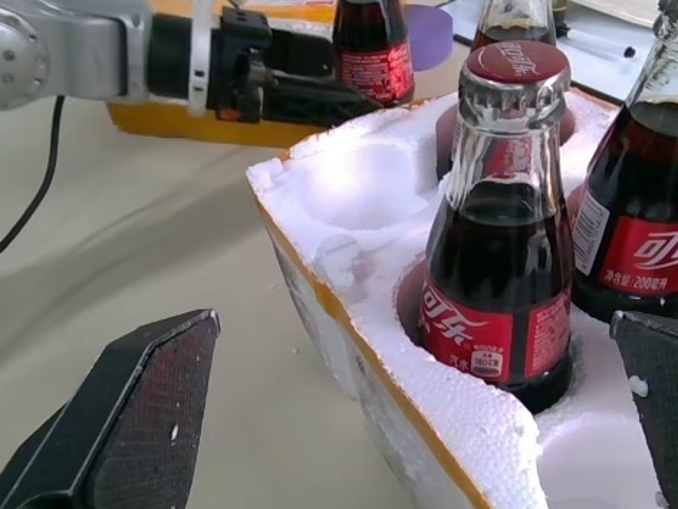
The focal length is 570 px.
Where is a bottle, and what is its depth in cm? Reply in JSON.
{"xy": [496, 305], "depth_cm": 17.5}
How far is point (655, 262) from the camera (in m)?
0.20
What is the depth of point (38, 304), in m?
0.37
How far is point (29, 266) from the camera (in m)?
0.40
